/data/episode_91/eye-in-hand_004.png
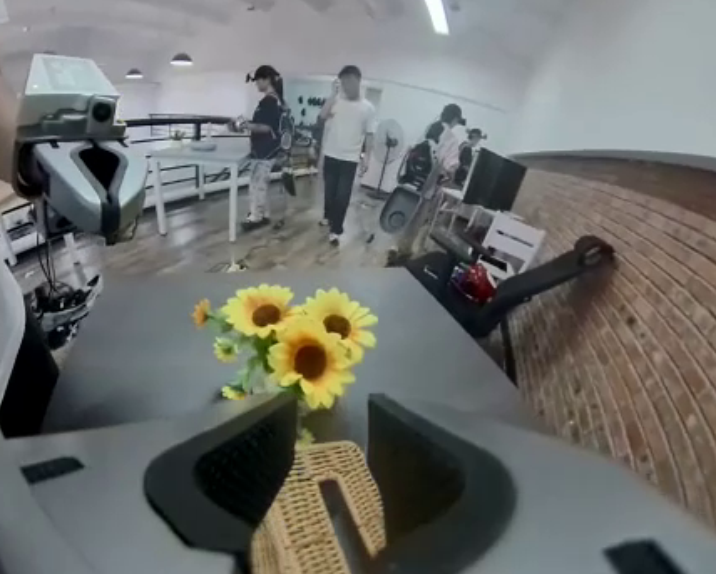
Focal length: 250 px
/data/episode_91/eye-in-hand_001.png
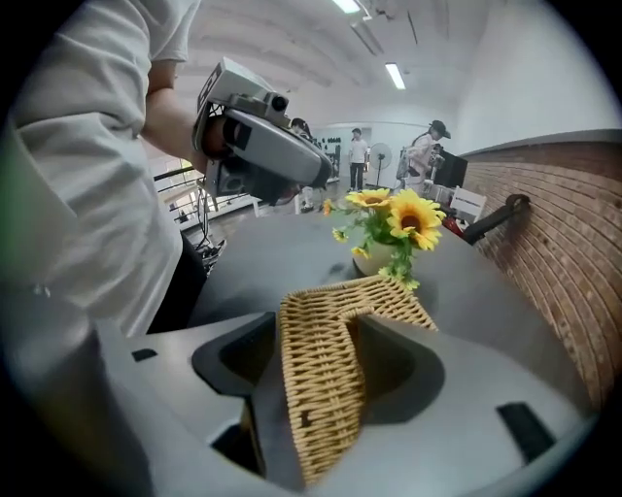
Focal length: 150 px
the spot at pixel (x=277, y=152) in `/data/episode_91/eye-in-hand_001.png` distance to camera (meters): 0.09
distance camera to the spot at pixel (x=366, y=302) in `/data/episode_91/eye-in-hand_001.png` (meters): 0.13
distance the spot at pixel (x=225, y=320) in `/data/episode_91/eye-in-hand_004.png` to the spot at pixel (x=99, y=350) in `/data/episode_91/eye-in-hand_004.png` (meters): 0.28
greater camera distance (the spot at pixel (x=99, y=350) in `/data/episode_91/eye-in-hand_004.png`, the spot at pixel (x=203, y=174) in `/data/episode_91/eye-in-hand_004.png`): spot at pixel (x=203, y=174) in `/data/episode_91/eye-in-hand_004.png`
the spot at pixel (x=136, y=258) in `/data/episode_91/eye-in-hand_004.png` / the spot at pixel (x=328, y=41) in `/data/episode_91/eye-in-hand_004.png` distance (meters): 5.19
